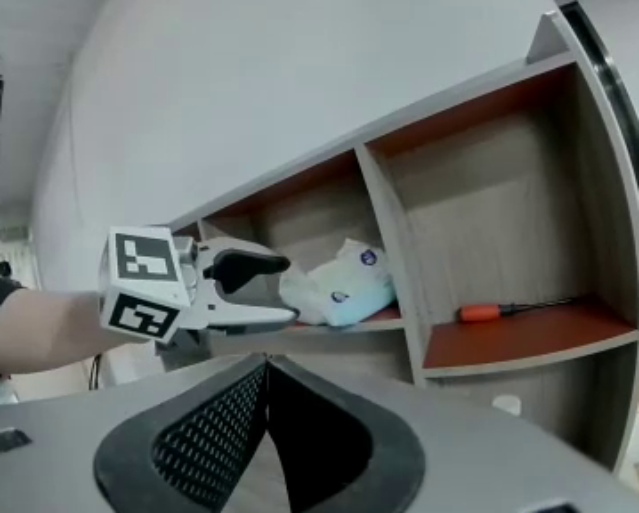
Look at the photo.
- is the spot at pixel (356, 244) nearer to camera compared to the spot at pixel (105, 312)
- no
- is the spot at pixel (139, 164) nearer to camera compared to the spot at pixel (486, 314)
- no
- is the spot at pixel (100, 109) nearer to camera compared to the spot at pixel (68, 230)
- yes
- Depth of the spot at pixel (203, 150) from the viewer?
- approximately 586 mm
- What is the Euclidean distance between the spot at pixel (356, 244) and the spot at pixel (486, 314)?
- approximately 208 mm
